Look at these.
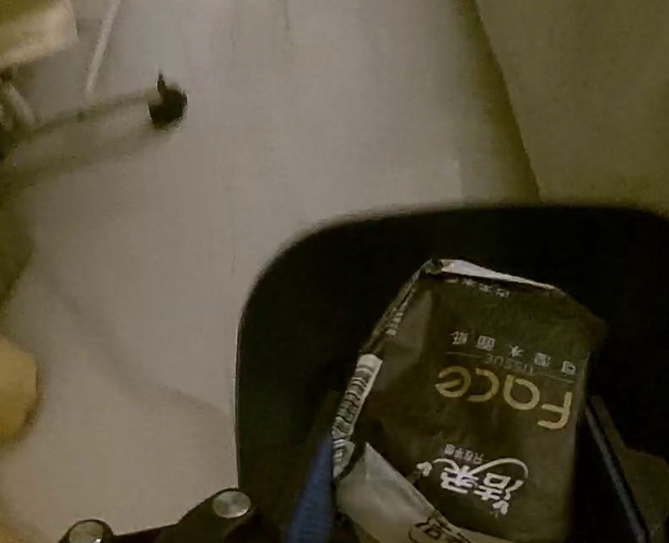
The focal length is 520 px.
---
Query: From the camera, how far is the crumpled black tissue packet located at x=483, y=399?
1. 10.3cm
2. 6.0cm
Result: 1.
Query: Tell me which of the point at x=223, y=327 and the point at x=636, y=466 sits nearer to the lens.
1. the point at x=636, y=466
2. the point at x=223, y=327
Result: 1.
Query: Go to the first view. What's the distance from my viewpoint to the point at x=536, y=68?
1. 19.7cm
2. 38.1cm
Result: 2.
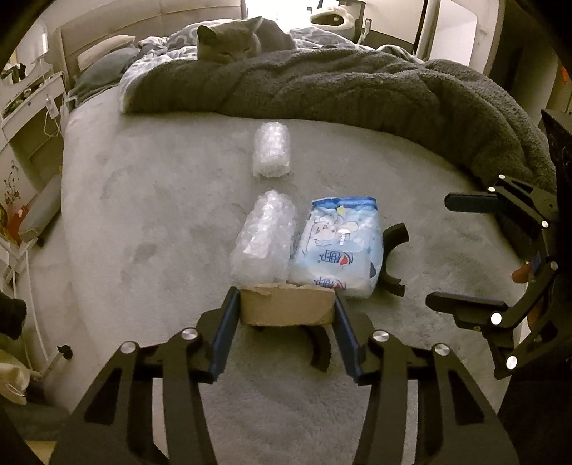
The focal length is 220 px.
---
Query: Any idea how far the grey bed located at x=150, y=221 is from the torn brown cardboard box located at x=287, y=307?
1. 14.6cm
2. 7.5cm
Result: 1.
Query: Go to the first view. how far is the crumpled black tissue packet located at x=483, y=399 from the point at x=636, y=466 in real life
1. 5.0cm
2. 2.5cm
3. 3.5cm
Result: 3.
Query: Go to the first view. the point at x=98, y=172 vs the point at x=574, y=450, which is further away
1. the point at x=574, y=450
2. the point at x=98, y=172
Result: 2.
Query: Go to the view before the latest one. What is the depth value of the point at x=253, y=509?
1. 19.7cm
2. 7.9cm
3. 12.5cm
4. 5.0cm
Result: 2.
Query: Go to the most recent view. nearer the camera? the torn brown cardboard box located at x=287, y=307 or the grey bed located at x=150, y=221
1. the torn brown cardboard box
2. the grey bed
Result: 1.
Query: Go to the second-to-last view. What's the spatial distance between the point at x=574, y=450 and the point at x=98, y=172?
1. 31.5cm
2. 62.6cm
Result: 2.
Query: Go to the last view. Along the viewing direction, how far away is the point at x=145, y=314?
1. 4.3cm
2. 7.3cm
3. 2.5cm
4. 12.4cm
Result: 4.
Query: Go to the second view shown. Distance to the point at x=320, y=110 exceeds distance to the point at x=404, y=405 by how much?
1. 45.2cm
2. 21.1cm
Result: 2.
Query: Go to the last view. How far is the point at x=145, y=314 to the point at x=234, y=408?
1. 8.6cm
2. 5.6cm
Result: 1.
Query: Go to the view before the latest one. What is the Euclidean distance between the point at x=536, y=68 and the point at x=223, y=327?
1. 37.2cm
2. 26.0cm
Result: 1.
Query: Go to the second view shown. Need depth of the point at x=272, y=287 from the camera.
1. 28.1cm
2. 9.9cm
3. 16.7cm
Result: 2.
